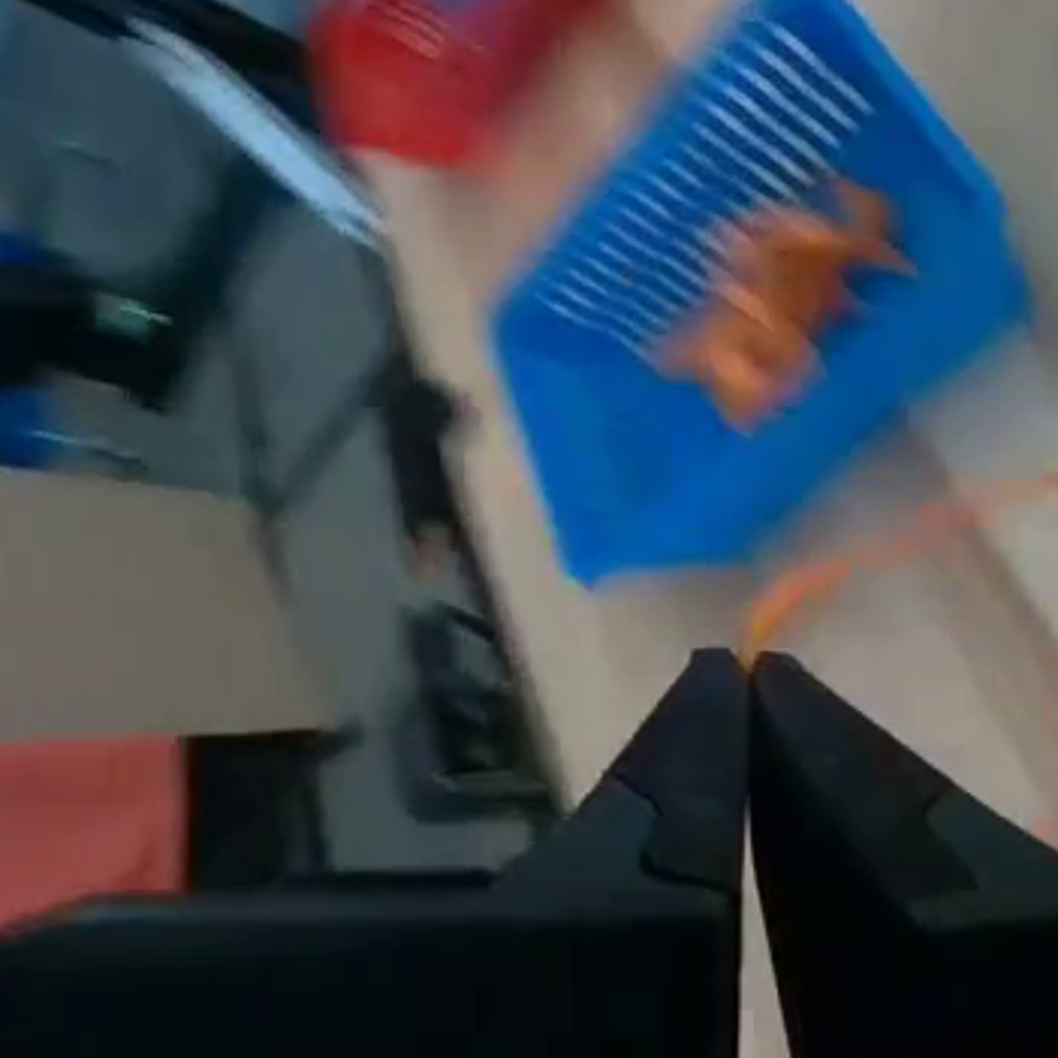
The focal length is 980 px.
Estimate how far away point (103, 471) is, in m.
3.10
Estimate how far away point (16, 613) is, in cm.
193.4
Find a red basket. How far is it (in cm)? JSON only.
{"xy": [453, 58], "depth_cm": 40.7}
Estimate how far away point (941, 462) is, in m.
0.27
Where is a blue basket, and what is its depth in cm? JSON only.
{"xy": [794, 107], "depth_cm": 29.4}
